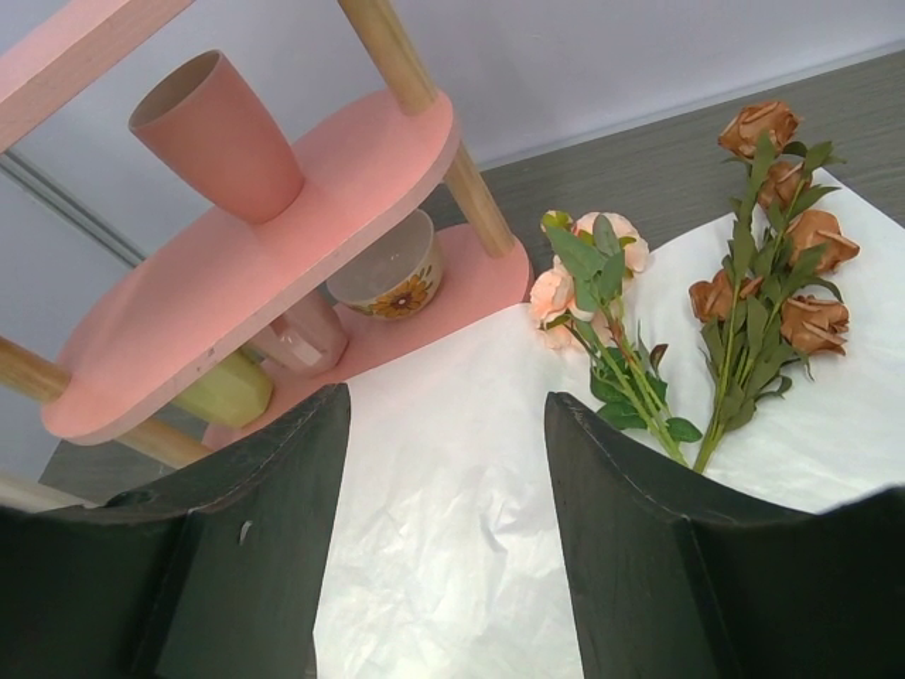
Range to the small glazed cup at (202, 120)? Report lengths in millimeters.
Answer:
352 mm.
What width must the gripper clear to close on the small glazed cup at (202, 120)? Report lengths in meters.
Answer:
0.076 m.
